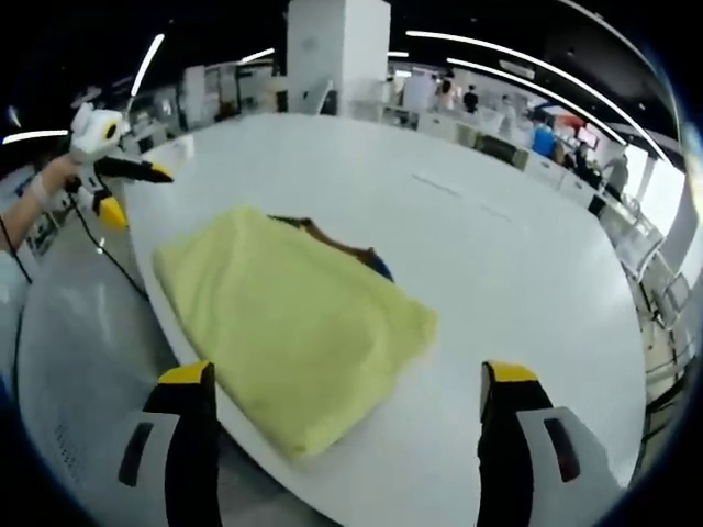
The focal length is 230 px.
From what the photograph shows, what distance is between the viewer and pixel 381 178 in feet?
1.658

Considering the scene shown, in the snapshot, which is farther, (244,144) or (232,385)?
(244,144)

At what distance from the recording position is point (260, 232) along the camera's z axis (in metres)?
0.333

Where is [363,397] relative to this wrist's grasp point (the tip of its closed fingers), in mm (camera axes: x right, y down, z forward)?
(2, 57, 44)

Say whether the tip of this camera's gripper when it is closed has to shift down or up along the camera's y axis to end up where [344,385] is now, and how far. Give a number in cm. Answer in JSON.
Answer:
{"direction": "down", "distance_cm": 4.9}

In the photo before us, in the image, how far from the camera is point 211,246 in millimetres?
306

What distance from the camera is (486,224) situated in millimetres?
391

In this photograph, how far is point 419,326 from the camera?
0.226m

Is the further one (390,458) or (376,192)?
(376,192)

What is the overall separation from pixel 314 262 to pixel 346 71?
9.649ft

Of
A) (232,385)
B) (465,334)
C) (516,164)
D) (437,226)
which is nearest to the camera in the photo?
(232,385)

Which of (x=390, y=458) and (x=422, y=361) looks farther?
(x=422, y=361)

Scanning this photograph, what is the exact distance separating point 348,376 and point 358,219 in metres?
0.252

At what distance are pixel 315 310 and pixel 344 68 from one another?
2.992 metres

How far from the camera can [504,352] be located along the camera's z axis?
202mm

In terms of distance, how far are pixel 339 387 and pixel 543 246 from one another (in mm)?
467

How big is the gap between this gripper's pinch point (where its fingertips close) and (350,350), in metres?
0.086

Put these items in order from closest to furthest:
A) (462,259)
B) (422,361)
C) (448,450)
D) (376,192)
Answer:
(448,450)
(422,361)
(462,259)
(376,192)

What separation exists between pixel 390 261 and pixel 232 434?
268 millimetres

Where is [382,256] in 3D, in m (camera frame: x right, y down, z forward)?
(0.047, -0.010, 0.309)

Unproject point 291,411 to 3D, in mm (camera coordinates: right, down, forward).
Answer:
(-45, 118, 156)

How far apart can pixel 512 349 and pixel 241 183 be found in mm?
583

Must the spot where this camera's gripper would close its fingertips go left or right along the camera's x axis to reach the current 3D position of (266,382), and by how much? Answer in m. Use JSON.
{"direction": "left", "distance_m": 0.083}

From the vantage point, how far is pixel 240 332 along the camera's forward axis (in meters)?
0.215

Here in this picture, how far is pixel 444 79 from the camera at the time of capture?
3053 mm

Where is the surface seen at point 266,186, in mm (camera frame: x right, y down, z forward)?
(-175, -168, 461)

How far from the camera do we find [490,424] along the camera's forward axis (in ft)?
0.204
